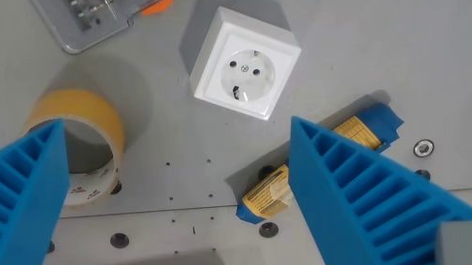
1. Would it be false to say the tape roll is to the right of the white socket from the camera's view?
yes
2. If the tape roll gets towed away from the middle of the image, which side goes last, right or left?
right
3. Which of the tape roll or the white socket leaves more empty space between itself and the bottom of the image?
the white socket
